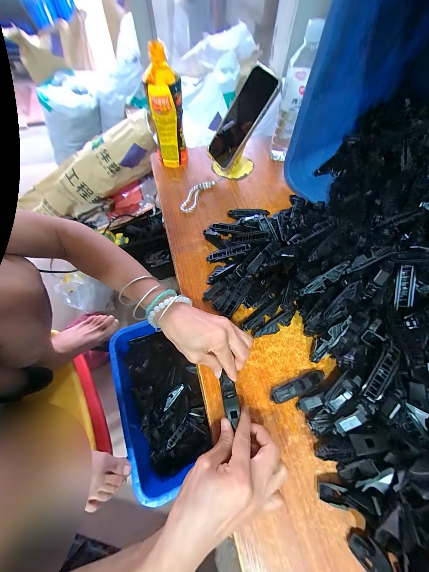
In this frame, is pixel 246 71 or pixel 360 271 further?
pixel 246 71

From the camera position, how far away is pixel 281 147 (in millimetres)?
496

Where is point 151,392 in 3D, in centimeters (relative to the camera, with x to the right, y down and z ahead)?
(-17.9, 30.4, 60.2)

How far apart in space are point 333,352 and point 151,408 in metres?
0.508

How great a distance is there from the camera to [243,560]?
214 millimetres

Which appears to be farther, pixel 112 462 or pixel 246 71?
pixel 246 71

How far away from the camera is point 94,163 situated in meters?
0.701

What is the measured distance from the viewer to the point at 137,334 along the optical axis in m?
0.671

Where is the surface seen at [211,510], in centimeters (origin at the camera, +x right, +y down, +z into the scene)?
(-0.3, 19.4, 18.3)

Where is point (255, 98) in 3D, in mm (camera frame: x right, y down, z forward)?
(86, -393, 443)

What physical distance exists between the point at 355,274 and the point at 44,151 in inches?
85.76

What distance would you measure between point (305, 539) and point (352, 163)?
62.2 centimetres

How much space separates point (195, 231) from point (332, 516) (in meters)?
0.436

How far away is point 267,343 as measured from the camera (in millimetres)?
317

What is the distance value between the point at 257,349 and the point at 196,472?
0.530 feet

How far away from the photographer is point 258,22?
1.235m

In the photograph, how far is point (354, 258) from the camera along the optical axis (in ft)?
1.028

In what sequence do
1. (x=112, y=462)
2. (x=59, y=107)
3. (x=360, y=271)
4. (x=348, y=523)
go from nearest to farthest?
1. (x=348, y=523)
2. (x=360, y=271)
3. (x=112, y=462)
4. (x=59, y=107)

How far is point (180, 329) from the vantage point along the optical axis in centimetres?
24.8

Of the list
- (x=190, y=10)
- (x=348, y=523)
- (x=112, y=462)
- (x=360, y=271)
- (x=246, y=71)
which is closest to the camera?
(x=348, y=523)

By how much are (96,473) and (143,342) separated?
1.085 feet

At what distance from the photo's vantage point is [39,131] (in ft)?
5.026
